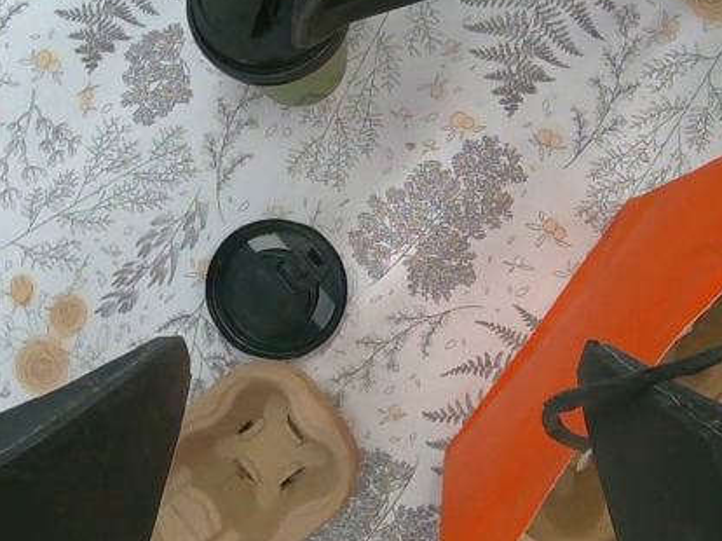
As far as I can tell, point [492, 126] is 0.466 m from the camera.
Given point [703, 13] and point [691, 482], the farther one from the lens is point [703, 13].
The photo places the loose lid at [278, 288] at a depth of 0.461 m.
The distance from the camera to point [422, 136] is 0.471 m.
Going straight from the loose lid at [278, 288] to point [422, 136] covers 0.143 m.
